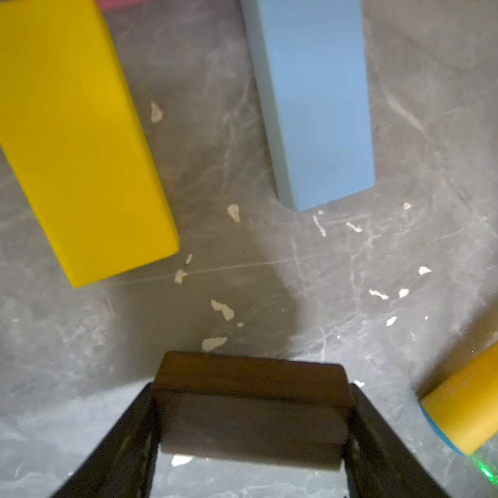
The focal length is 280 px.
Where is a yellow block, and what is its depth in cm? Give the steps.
Position in the image: (33, 50)
Endpoints: (5, 153), (134, 107)
Span in the image = sqrt((134 - 5)**2 + (153 - 107)**2) = 137 px
Real span ~ 3.1 cm
Distance = focal length * real span / span in the image = 280 * 3.1 / 137 = 6.3 cm
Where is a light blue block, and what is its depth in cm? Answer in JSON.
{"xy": [305, 35], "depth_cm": 7.3}
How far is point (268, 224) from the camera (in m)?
0.101
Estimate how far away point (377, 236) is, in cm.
11.4
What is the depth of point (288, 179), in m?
0.084
